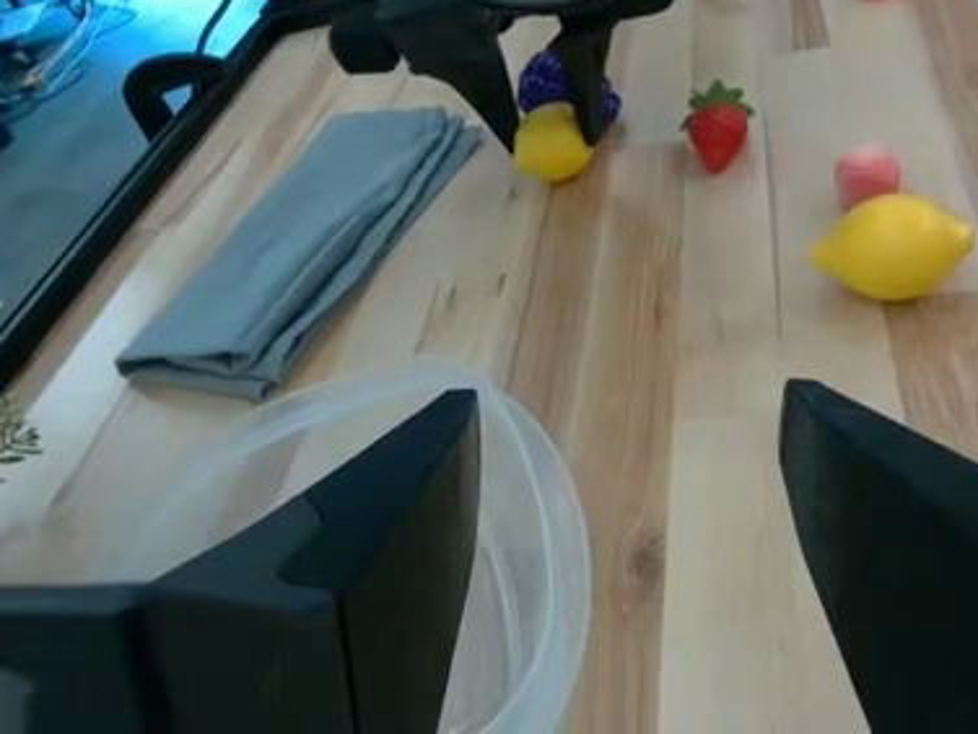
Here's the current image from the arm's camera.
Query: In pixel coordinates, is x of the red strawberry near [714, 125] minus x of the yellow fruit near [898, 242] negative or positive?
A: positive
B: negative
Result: B
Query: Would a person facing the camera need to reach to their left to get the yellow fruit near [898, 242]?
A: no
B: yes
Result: B
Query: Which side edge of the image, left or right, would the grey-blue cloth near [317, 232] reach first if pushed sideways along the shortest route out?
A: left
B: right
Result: A
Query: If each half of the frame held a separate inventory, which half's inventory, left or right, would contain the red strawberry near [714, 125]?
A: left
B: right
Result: B
